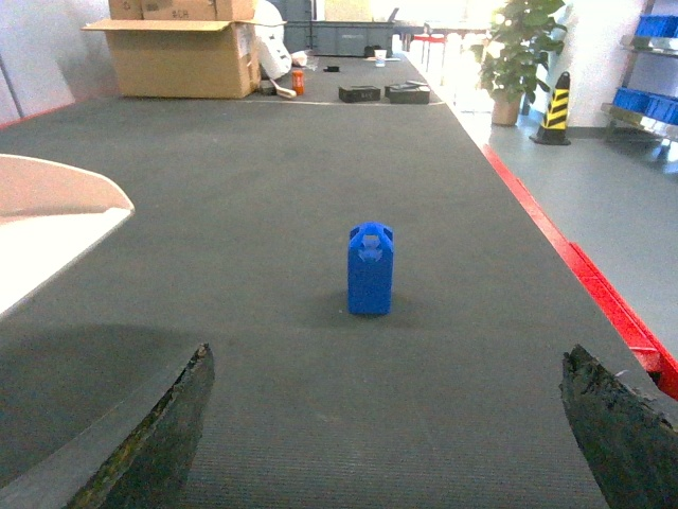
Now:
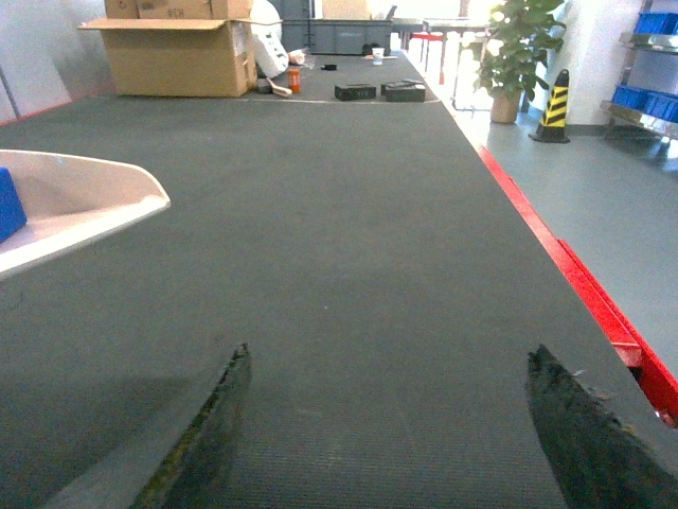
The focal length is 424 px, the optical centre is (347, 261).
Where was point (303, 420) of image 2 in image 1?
[322, 426]
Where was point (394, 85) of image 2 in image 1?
[398, 87]
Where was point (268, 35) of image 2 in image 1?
[271, 37]
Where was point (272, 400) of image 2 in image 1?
[290, 405]
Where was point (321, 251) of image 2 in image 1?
[333, 254]
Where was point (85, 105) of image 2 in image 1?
[89, 106]
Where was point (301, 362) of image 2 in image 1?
[318, 366]
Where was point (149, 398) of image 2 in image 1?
hidden
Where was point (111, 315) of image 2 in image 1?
[123, 318]
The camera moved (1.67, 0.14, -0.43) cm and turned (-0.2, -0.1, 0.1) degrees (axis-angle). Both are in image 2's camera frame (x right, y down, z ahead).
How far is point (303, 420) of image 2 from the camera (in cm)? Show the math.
Same point in image 1: (322, 426)
Lens distortion: small
With the camera's turn undone = (322, 426) rotated by (0.2, 0.1, -0.1) degrees = (323, 424)
Parallax in x = 323 - 303 = 20 px
Pixels from centre = 323 - 347 = -24 px
Depth = (focal length * move right - pixels from centre * move ahead) / parallax = (424 * 1.67 - (-24) * (-0.43)) / 20 = (708.08 - 10.32) / 20 = 697.76 / 20 = 34.9 cm
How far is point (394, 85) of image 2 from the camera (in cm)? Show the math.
Same point in image 1: (398, 87)
Lens distortion: small
With the camera's turn undone = (398, 87) rotated by (0.2, 0.1, -0.1) degrees = (399, 85)
Parallax in x = 399 - 394 = 5 px, too small to triangulate
Depth ≈ 156.6 cm
